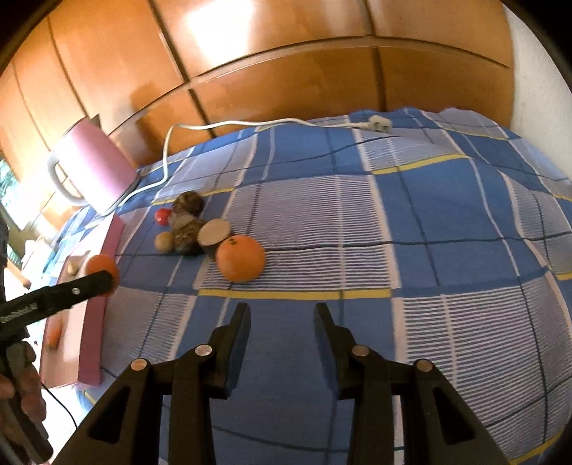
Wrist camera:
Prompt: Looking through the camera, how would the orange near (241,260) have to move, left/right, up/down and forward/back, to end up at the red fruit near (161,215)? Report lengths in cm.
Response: 13.3 cm left, 5.5 cm up, 10.0 cm forward

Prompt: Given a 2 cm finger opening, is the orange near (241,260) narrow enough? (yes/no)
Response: no

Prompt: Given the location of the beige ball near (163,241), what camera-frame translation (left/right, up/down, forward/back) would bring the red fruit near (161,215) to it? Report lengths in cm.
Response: 2.9 cm right, 3.7 cm down, 4.1 cm back

